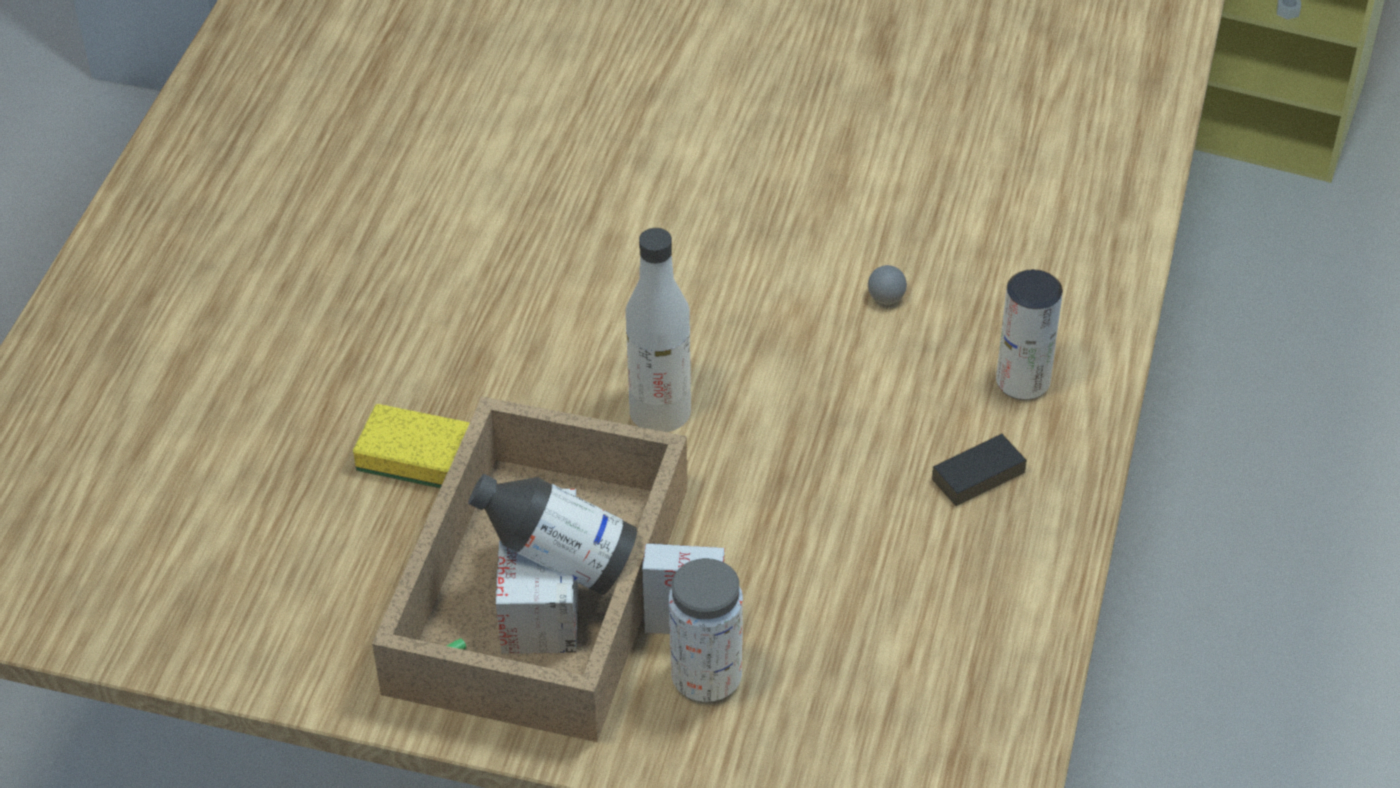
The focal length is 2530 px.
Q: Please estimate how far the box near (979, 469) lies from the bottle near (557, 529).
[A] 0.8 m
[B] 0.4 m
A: [B] 0.4 m
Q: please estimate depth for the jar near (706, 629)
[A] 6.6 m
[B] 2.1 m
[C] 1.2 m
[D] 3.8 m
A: [B] 2.1 m
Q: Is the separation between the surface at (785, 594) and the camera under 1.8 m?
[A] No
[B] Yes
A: [A] No
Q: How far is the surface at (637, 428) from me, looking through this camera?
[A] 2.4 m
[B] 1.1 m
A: [A] 2.4 m
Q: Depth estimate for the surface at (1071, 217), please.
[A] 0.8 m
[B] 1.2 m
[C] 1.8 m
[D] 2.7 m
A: [D] 2.7 m
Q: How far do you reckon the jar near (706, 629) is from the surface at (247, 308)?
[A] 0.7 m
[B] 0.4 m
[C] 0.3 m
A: [A] 0.7 m
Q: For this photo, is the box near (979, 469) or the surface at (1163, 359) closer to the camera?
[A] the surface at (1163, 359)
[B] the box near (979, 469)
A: [B] the box near (979, 469)
